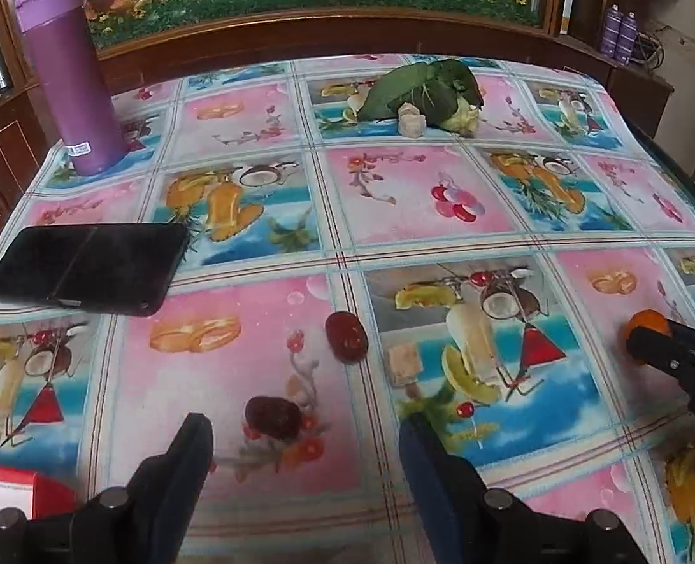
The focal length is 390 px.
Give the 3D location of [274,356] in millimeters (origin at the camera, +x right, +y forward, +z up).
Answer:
(-38, 198, -39)

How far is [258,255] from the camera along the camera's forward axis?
0.25 m

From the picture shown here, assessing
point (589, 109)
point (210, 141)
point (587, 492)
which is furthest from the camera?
point (589, 109)

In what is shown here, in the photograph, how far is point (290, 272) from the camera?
0.775 ft

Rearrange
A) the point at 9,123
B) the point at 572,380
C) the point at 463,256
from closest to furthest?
the point at 572,380 → the point at 463,256 → the point at 9,123

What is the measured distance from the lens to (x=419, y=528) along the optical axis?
14.3 cm

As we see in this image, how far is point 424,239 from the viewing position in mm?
260

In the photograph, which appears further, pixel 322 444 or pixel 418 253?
pixel 418 253

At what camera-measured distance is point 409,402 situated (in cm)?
18.4

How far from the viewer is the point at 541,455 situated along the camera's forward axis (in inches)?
6.47

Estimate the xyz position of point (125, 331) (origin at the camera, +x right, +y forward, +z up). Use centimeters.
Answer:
(-13.1, 20.4, -2.7)

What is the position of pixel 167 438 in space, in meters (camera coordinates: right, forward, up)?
(-0.087, 0.165, -0.075)

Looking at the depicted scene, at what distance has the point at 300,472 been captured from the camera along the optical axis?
0.522 ft

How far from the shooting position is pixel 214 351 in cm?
19.8

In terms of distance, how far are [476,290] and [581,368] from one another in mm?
82

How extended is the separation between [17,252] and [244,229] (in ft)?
0.63

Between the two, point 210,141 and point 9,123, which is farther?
point 9,123

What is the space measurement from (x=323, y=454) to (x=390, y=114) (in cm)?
33.3

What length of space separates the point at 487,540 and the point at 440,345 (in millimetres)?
143

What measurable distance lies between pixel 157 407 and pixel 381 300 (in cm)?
13.6

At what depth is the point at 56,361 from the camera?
188mm

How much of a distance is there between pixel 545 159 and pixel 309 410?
1.124 feet

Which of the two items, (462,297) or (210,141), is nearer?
(462,297)
